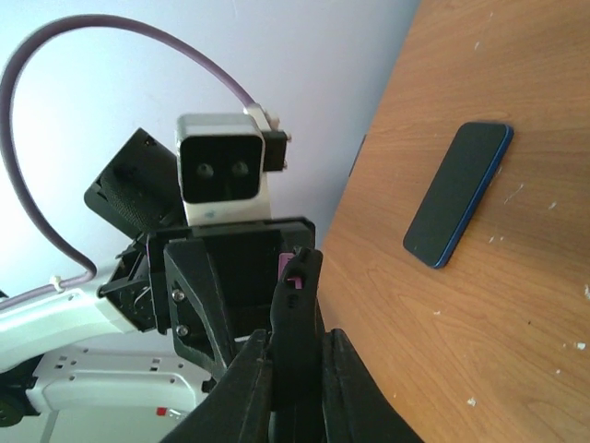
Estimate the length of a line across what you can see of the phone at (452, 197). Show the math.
Actual size ≈ 14.4 cm
Opposite edges: (421, 260), (490, 123)
Size in pixels = √((490 − 421)² + (260 − 123)²) = 153 px
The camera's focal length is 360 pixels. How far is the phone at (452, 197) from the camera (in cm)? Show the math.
Depth = focal length × actual size ÷ size in pixels = 360 × 14.4 ÷ 153 = 33.9 cm
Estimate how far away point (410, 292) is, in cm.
37.7
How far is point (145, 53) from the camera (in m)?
0.617
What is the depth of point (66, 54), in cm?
59.7
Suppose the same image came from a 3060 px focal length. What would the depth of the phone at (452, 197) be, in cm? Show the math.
Depth = focal length × actual size ÷ size in pixels = 3060 × 14.4 ÷ 153 = 288.0 cm
